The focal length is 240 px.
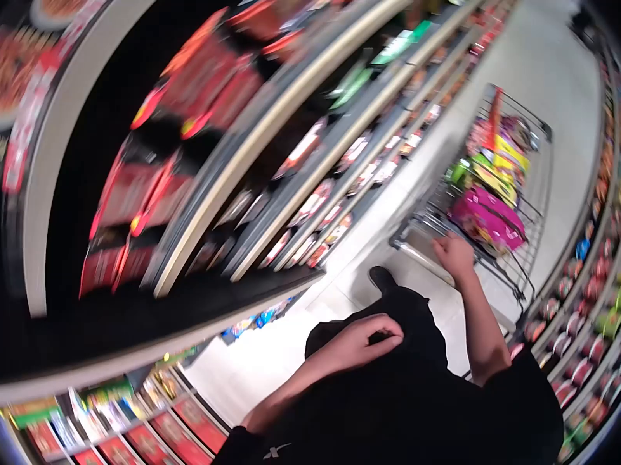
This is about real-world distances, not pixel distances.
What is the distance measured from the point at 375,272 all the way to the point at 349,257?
0.210 metres

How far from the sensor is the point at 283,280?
3.497 feet

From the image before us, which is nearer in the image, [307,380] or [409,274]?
[307,380]

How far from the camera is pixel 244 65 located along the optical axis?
0.258 m

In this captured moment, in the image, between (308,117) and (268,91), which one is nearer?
(268,91)

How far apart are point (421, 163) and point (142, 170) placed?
4.733 ft

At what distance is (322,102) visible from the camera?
0.522 meters

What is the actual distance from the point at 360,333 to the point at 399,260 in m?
1.172

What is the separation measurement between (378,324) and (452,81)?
4.435ft

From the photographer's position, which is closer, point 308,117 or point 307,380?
point 307,380

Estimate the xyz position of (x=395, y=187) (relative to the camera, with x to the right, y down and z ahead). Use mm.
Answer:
(517, -274, 1364)

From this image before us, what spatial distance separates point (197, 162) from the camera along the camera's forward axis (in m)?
0.332

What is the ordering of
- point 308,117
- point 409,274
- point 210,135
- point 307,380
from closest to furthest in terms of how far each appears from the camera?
1. point 210,135
2. point 307,380
3. point 308,117
4. point 409,274

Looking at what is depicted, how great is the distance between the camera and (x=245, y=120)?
35.2 centimetres

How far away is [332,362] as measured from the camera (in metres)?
0.368

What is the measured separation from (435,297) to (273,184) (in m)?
1.429

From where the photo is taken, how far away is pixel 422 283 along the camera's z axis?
4.810ft

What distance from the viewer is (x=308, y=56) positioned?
323 mm

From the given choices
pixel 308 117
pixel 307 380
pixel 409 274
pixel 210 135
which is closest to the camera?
pixel 210 135

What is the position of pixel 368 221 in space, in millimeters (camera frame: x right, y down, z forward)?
(355, -68, 1429)

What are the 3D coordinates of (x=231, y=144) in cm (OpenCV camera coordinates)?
(-13.2, -15.0, 37.0)

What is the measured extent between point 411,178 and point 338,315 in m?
1.023

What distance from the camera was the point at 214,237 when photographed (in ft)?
1.830
